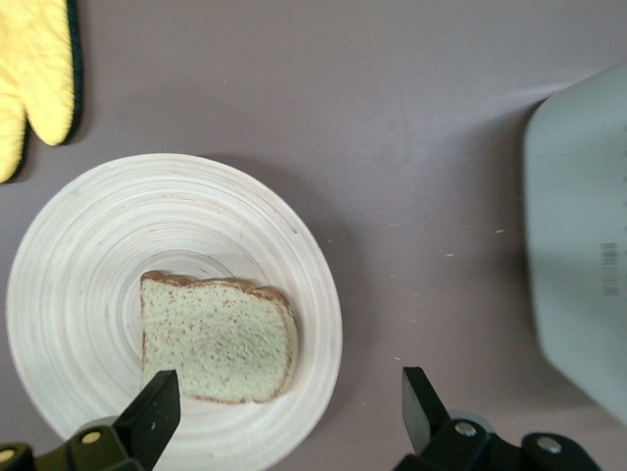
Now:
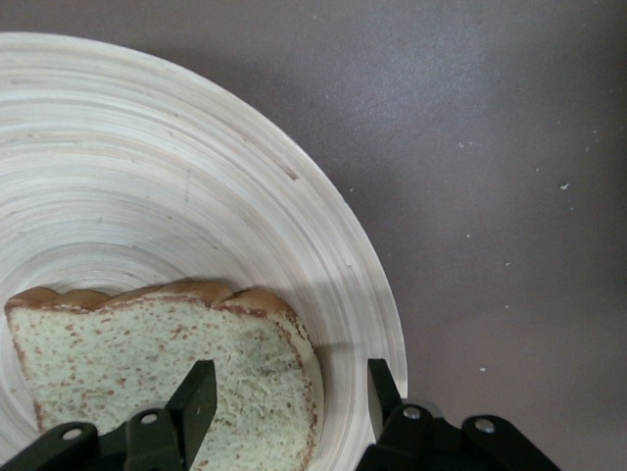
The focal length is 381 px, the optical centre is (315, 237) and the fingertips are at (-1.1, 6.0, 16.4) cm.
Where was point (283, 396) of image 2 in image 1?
[275, 345]
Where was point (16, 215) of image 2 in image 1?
[153, 231]
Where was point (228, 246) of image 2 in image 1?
[258, 262]
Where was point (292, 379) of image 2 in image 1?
[281, 336]
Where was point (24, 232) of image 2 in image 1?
[155, 240]
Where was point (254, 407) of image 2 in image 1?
[259, 350]
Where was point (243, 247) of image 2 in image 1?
[266, 264]
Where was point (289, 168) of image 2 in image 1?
[293, 227]
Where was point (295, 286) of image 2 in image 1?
[289, 287]
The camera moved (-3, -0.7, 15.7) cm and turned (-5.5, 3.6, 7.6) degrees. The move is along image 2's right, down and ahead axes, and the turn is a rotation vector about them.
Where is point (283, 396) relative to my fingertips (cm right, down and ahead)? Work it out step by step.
In image 1: (275, 345)
Lens distortion: small
Corrected for the turn = (275, 345) rotated by (5.5, -3.6, -7.6) degrees = (264, 313)
Disparity in y = 313 - 396 = -83 px
Pixels from centre = 313 - 237 = 76 px
Depth = (focal length * move down - pixels from centre * move ahead) / disparity = (381 * (-0.7) - 76 * 15.7) / (-83) = (-266.7 - 1193.2) / (-83) = -1459.9 / (-83) = 17.6 cm
Right of the camera = (x - centre x) * depth / focal length = (283 - 315) * 17.6 / 381 = -1.5 cm
Down from the camera = (y - centre y) * depth / focal length = (396 - 237) * 17.6 / 381 = 7.3 cm
Offset = (right, down, depth) - fingertips = (-1.5, 7.3, 17.6) - (-1.1, 6.0, 16.4) = (-0.4, 1.3, 1.2) cm
Between the fingers? maybe
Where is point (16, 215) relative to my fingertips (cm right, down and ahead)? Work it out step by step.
In image 1: (153, 231)
Lens distortion: small
Corrected for the turn = (153, 231) rotated by (5.5, -3.6, -7.6) degrees = (122, 218)
Disparity in x = 122 - 16 = 106 px
Pixels from centre = 122 - 315 = -193 px
Depth = (focal length * move right - pixels from centre * move ahead) / disparity = (381 * (-3) - (-193) * 15.7) / 106 = (-1143 - (-3030.1)) / 106 = 1887.1 / 106 = 17.8 cm
Right of the camera ~ -14.2 cm
Down from the camera ~ -1.0 cm
Offset = (right, down, depth) - fingertips = (-14.2, -1.0, 17.8) - (-1.1, 6.0, 16.4) = (-13.1, -7.0, 1.4) cm
Between the fingers? no
